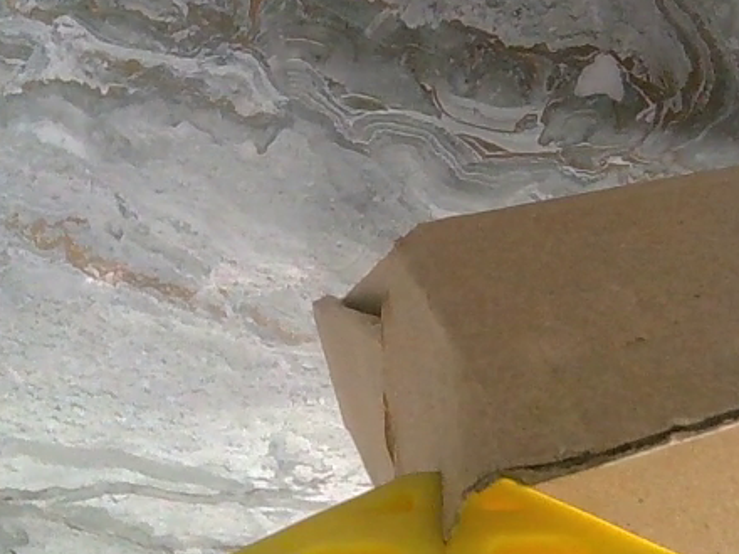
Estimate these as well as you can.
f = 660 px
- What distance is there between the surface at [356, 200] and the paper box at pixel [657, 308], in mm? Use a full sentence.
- As the crow flies, the surface at [356, 200] to the paper box at pixel [657, 308] is 183 mm.
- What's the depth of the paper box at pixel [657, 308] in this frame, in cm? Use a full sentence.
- The range from the camera to the paper box at pixel [657, 308] is 9 cm.
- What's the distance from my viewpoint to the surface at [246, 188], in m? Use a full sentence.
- In camera coordinates, the surface at [246, 188] has a depth of 0.26 m.
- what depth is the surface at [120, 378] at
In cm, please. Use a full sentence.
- The surface at [120, 378] lies at roughly 29 cm from the camera.
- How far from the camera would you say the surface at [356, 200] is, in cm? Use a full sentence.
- The camera sees the surface at [356, 200] at a depth of 26 cm.
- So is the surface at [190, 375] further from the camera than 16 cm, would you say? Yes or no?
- yes
